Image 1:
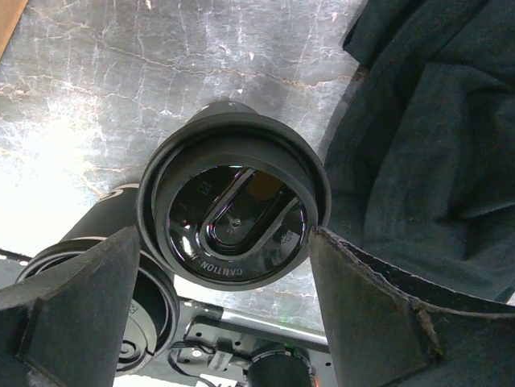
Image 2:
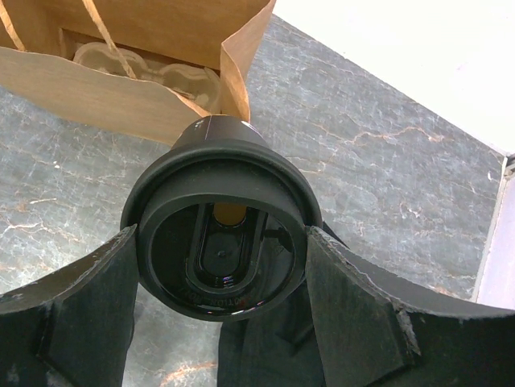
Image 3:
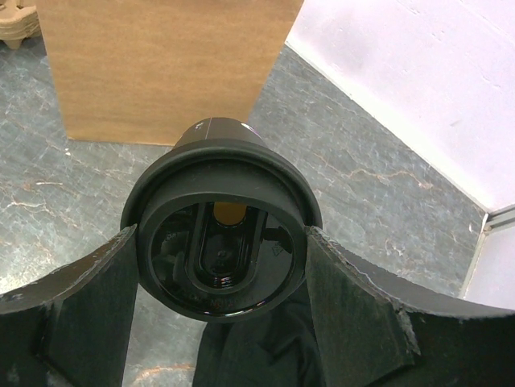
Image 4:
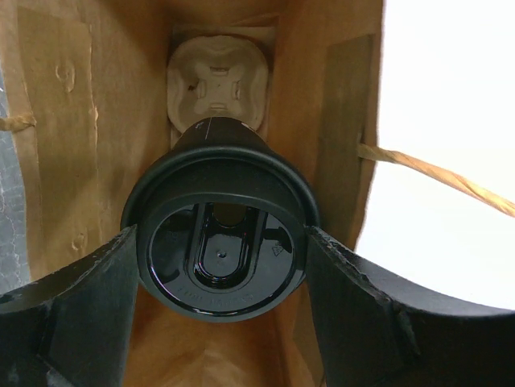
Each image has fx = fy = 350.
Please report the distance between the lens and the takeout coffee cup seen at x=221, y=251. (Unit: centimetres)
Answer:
14.2 cm
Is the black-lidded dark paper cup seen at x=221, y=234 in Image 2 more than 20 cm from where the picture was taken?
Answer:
no
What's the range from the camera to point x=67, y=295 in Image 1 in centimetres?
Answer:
7.8 cm
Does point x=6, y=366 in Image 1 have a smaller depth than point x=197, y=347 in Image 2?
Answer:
yes
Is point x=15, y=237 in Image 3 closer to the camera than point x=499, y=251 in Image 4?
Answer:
yes
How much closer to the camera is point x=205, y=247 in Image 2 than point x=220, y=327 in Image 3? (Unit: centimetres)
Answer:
29.9 cm
